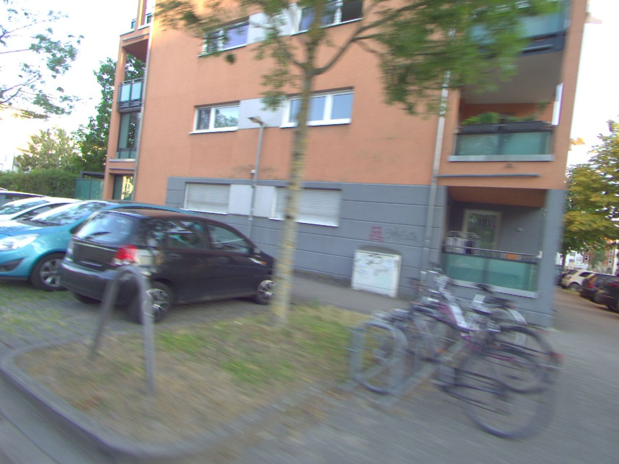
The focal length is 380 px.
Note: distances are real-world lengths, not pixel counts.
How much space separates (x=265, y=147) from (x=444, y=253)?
659 cm

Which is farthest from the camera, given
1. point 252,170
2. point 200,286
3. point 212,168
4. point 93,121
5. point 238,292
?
point 93,121

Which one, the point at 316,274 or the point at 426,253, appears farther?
the point at 316,274

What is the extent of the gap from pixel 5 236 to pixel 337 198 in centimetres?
734

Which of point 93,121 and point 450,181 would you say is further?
point 93,121

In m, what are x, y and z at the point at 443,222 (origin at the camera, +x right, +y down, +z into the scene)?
(3.35, -0.23, 9.37)

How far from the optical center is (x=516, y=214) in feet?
35.1

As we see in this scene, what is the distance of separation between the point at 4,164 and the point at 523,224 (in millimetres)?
80785

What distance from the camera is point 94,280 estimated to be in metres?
5.03

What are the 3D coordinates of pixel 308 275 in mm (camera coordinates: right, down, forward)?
(-7, 1233, 11140)

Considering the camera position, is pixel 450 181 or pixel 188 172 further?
pixel 188 172

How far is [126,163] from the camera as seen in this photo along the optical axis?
56.6 feet

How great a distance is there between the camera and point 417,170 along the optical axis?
944cm

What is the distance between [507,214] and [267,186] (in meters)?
7.31

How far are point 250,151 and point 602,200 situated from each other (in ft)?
56.3

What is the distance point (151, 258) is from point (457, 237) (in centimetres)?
904

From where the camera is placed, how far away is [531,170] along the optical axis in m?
7.96

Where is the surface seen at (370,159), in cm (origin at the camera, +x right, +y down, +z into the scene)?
(165, -186, 1025)

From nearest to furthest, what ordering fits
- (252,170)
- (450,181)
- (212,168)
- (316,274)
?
(450,181)
(316,274)
(252,170)
(212,168)

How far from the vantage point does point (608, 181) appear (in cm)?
2011

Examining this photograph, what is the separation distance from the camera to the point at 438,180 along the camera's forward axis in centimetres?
911

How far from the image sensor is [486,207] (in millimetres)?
11072

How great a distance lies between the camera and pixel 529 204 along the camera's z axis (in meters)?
10.1
